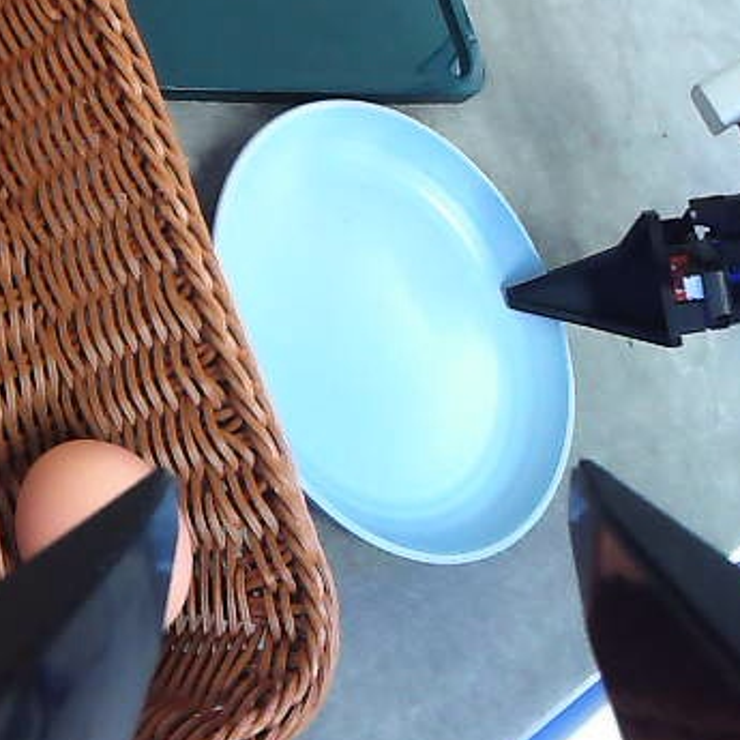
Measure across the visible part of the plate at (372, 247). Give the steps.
Real size ≈ 20.4 cm
Edges: (323, 103), (488, 554)
Apparent size = √((488 − 323)² + (554 − 103)²) = 480 px
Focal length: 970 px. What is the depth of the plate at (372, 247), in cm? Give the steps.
Distance = focal length × real size / apparent size = 970 × 20.4 / 480 = 41.2 cm
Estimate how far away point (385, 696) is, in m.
0.367
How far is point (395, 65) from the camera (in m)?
0.506
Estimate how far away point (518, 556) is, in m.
0.441
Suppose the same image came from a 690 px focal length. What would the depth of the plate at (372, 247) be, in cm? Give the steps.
Distance = focal length × real size / apparent size = 690 × 20.4 / 480 = 29.3 cm
